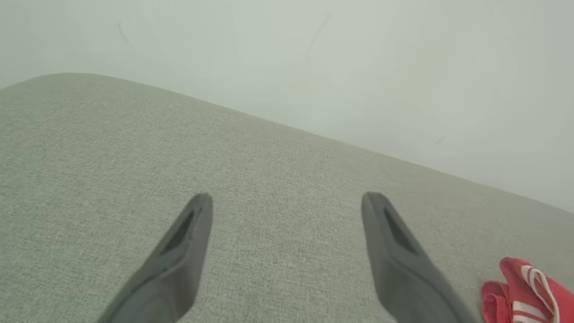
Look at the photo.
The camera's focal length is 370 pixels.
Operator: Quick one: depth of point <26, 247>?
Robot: 0.219 m.
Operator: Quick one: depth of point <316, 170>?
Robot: 0.390 m.
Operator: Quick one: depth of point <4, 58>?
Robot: 0.641 m.
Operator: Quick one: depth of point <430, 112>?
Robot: 0.652 m.
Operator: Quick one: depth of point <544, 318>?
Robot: 0.244 m.
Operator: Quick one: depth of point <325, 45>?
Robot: 0.615 m.
